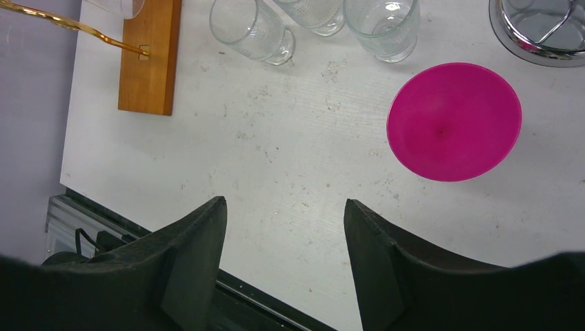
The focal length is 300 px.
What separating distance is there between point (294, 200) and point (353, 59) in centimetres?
21.1

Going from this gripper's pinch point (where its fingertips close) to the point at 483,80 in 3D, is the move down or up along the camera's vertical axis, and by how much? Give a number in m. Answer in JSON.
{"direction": "up", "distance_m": 0.077}

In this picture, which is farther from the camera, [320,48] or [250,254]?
[250,254]

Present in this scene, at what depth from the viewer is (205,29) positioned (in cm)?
49.6

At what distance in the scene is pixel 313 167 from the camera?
0.42 m

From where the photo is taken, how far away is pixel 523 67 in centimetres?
32.1

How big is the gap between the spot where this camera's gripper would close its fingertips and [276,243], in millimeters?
322

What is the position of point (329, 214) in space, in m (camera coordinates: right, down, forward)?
(0.054, 0.068, 0.418)

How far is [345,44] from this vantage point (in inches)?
15.73

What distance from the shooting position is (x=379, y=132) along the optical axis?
38.5cm

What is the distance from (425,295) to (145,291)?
5.9cm

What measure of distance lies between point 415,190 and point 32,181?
0.78 m

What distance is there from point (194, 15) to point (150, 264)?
532 mm

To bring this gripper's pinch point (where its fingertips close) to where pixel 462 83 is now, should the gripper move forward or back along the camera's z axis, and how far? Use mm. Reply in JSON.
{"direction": "forward", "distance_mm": 72}

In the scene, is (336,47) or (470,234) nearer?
(470,234)

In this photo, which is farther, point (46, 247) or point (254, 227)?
point (46, 247)

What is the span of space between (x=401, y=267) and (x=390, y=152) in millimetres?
326

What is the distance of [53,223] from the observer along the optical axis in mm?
700

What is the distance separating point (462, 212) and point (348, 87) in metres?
0.21

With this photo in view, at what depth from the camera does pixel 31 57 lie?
1.946 ft

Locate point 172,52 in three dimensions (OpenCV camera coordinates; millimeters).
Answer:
(-202, -193, 512)

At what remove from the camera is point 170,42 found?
50.5 centimetres

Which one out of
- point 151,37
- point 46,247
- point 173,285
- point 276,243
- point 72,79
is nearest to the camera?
point 173,285

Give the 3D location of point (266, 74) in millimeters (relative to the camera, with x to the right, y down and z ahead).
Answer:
(-36, -136, 452)

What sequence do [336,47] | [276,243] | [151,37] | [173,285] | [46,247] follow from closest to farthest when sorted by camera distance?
[173,285], [336,47], [276,243], [151,37], [46,247]

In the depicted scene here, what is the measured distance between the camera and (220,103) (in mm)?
489

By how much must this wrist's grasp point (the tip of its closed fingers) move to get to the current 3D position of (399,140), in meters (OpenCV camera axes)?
(0.087, -0.037, 0.083)
